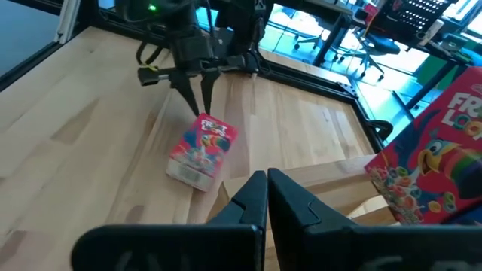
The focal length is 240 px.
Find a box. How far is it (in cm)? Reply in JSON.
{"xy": [196, 156], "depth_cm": 35.3}
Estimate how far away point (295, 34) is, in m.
3.225
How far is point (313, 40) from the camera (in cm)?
317.9
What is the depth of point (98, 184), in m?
0.324
